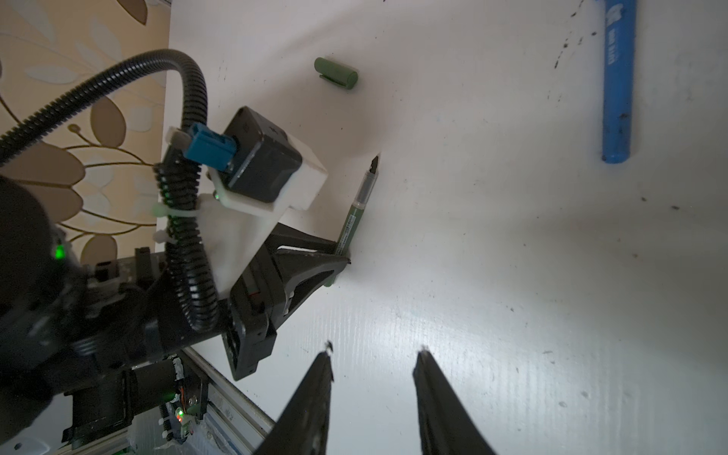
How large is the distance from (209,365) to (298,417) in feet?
1.458

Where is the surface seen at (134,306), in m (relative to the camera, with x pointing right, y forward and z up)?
(-0.123, 0.130, -0.041)

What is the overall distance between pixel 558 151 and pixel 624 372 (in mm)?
112

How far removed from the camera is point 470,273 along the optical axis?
0.567 feet

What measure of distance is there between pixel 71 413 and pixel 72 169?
47.6 centimetres

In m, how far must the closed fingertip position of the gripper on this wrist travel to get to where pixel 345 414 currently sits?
0.182

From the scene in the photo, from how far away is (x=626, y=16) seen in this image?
0.126 meters

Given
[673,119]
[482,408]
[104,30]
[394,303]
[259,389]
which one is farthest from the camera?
[104,30]

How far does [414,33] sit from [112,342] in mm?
269

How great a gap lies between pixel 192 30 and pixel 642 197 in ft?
2.377

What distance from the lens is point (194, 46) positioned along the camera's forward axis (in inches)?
19.80

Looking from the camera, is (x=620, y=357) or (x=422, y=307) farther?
(x=422, y=307)

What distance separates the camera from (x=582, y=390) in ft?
0.447

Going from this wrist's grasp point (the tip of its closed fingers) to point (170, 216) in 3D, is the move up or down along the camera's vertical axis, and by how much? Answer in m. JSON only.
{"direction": "up", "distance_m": 0.052}

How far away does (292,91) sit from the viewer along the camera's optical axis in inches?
11.90

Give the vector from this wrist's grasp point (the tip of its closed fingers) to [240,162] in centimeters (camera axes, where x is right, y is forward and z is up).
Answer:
(-5.9, 2.0, 7.5)

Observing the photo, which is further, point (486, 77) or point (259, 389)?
point (259, 389)

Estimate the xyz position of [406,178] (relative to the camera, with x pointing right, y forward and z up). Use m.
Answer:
(0.027, 0.205, 0.032)

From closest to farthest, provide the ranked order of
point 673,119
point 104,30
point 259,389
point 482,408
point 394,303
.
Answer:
point 673,119 < point 482,408 < point 394,303 < point 259,389 < point 104,30

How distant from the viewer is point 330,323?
249 mm

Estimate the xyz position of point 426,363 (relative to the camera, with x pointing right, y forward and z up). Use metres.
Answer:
(0.018, 0.085, -0.045)

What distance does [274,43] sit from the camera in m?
0.331

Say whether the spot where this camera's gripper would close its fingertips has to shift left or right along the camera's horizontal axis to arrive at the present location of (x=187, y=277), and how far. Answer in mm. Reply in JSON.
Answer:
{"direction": "left", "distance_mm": 92}

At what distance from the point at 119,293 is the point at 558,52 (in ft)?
0.891

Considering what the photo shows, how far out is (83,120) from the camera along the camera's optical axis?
55.1 centimetres

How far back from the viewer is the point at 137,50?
0.613 m

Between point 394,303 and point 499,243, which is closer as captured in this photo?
point 499,243
